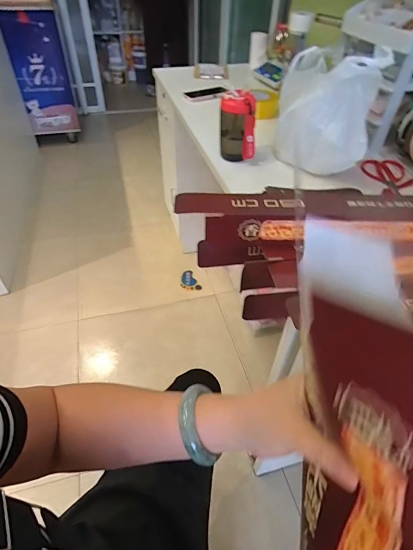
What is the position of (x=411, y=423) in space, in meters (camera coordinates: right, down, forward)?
(0.082, 0.059, 0.135)

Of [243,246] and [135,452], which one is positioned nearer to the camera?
[135,452]

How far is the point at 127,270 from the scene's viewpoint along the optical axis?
67.75 inches

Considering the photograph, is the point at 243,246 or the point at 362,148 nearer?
the point at 243,246

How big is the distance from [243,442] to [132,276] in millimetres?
1461

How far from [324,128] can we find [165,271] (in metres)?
1.12

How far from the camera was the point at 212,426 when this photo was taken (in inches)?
11.90

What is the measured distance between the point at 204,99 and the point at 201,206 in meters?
0.94

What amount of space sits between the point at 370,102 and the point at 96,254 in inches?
60.84

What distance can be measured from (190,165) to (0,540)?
4.956ft

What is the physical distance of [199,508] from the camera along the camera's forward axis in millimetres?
574

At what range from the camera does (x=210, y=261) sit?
0.59m

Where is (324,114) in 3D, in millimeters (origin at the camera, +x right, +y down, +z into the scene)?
(258, -352, 741)

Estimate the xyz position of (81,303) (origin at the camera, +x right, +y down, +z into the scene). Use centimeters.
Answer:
(-56.1, 12.6, 151.6)

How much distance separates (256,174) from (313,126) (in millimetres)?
197

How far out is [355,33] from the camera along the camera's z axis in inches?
35.95

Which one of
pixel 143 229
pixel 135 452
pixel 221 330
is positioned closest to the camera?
pixel 135 452

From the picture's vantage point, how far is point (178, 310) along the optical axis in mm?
1539

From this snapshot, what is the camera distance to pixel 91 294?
61.17 inches

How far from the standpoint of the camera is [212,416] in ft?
0.99

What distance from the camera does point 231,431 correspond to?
0.29 m

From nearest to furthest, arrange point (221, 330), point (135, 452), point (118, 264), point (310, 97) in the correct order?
point (135, 452) < point (310, 97) < point (221, 330) < point (118, 264)

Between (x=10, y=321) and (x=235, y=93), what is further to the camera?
(x=10, y=321)
